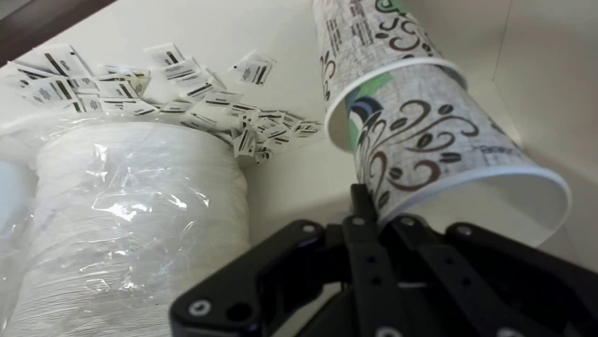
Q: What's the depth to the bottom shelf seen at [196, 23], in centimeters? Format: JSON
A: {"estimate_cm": 26}
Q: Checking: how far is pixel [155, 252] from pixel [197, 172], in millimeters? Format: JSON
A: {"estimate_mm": 91}
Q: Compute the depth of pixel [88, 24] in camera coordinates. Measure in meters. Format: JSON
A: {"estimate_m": 0.25}
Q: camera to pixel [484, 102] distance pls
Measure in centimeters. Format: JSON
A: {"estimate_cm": 43}
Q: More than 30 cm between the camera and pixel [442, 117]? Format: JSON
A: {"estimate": false}
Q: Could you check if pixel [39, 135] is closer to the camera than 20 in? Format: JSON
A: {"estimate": true}
